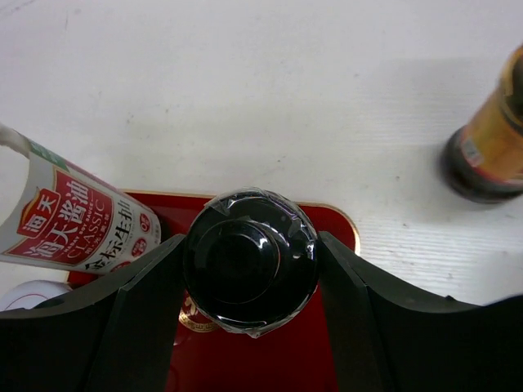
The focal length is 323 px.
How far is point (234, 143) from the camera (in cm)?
30.8
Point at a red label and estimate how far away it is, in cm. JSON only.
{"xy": [73, 217], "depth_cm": 16.9}
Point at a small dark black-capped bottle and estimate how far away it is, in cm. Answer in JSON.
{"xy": [249, 265], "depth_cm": 12.2}
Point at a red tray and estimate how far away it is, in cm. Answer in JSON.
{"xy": [331, 220], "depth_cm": 25.7}
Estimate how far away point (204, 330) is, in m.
0.255
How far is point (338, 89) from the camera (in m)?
0.307
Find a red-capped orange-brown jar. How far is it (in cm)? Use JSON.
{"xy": [490, 147], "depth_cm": 19.8}
